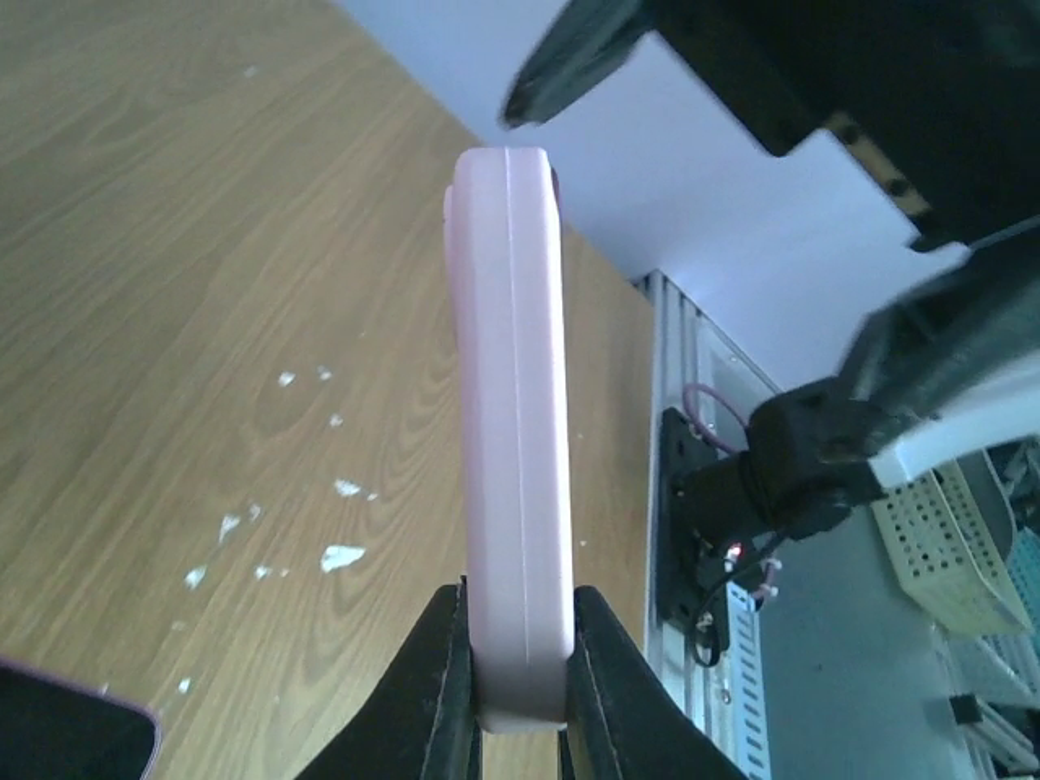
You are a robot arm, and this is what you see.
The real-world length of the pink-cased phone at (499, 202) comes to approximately 65 millimeters.
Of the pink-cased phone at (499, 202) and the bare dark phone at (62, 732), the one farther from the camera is the bare dark phone.
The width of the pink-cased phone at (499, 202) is 11 millimeters.
